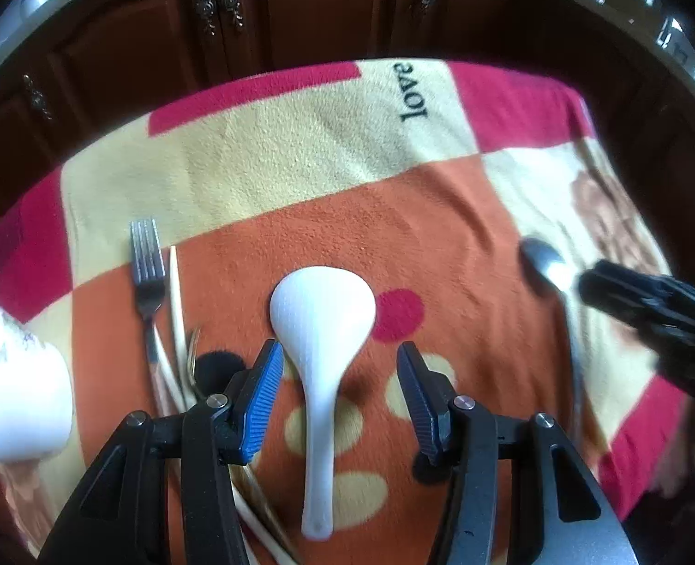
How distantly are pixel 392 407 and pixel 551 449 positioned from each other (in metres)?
0.086

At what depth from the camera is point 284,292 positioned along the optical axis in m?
0.150

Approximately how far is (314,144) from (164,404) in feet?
0.617

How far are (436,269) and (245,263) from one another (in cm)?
11.4

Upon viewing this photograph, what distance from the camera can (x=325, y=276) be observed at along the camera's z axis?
6.13 inches

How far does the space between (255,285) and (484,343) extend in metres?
0.135

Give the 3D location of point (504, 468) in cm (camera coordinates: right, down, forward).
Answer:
(8.8, 10.3, 11.6)

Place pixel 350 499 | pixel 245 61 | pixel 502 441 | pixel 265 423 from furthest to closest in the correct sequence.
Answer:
pixel 245 61
pixel 350 499
pixel 265 423
pixel 502 441

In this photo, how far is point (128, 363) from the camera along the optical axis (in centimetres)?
13.0

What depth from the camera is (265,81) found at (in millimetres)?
161

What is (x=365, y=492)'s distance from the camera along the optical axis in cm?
11.3

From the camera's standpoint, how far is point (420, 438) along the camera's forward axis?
0.081 m

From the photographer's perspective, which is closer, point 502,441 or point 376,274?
point 502,441

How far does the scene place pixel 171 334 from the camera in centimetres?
13.9

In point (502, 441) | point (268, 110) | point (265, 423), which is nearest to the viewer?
point (502, 441)

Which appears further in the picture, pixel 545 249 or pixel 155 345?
pixel 545 249

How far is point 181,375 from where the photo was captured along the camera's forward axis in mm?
128

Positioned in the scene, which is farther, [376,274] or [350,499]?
[376,274]

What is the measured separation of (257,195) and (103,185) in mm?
126

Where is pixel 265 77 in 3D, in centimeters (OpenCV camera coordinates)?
(-5.9, -15.0, 16.1)

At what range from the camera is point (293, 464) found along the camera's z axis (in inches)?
4.62

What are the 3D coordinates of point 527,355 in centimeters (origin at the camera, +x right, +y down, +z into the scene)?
(11.0, 4.4, 14.4)

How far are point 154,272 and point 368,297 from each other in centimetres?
13.3
